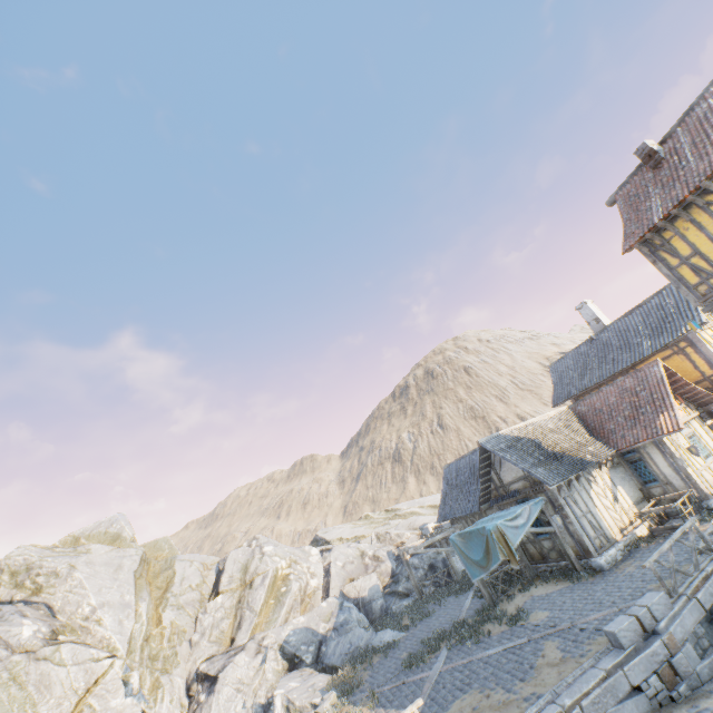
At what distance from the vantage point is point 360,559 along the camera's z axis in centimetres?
2653

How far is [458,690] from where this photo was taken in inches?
409

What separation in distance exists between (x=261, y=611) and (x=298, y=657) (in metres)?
3.91

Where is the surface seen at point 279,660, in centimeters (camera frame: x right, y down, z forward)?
(-390, 1530, 1797)

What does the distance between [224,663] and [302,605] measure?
5.42 m

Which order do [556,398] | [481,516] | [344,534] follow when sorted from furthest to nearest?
1. [344,534]
2. [556,398]
3. [481,516]

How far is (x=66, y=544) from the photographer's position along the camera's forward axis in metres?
23.3

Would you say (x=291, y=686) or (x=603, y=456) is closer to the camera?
(x=291, y=686)

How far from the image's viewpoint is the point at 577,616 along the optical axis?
11.4 meters

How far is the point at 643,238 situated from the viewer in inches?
518

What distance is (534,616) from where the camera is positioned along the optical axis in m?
12.8

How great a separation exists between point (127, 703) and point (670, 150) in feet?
106

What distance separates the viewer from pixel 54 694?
15289 millimetres

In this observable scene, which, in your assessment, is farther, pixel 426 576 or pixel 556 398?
pixel 556 398

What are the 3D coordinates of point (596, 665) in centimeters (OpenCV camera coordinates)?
(571, 735, 848)

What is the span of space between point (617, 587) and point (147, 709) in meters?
20.7

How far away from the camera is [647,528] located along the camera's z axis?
14.9 meters

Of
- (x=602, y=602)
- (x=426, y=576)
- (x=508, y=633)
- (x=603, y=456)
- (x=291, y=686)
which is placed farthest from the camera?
(x=426, y=576)

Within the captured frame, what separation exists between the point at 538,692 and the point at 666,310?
2075cm

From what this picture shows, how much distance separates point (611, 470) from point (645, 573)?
234 inches

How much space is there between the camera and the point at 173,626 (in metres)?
20.4

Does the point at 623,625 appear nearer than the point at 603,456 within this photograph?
Yes

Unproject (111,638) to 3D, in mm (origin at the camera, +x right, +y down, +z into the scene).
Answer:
(-12208, 14098, 17797)
